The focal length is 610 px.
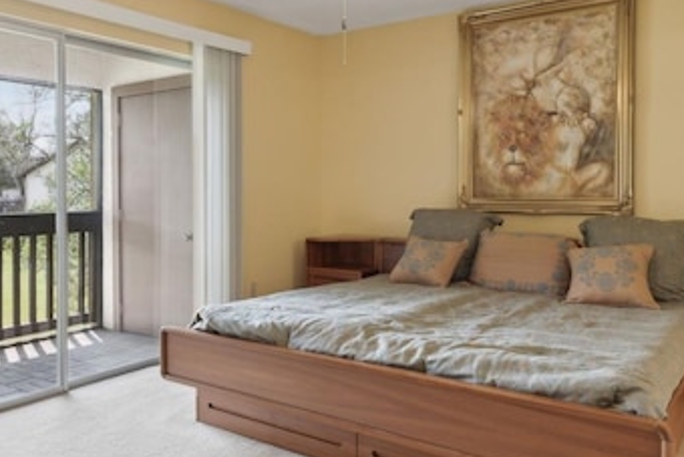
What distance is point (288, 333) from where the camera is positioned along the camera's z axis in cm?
273

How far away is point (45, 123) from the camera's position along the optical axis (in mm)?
3362

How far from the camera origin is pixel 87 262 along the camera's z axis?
4.09 m

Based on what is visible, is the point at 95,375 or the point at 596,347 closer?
the point at 596,347

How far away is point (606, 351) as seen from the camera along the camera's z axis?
2476 millimetres

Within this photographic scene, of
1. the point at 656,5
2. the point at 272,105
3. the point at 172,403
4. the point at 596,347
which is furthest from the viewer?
the point at 272,105

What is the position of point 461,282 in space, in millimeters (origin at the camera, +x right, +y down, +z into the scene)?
(736, 333, 4019)

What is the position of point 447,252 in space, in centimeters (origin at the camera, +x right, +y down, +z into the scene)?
(65, 14, 398)

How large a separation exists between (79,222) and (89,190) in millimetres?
221

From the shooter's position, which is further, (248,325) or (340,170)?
(340,170)

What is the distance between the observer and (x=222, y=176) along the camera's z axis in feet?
13.6

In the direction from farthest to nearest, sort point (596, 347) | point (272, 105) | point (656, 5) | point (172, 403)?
point (272, 105) > point (656, 5) > point (172, 403) > point (596, 347)

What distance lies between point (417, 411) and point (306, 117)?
3218mm

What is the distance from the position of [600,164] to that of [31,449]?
3.61 metres

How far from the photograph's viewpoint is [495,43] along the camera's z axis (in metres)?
4.33

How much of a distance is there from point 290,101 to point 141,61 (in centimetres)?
133

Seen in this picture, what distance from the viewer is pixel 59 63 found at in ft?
10.6

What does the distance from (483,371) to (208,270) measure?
2.35m

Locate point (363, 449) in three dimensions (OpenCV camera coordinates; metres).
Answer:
(0.07, 0.88, 2.55)

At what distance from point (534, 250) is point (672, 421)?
5.43ft

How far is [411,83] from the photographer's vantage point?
187 inches

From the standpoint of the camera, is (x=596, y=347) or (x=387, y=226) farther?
(x=387, y=226)

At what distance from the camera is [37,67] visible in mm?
3276
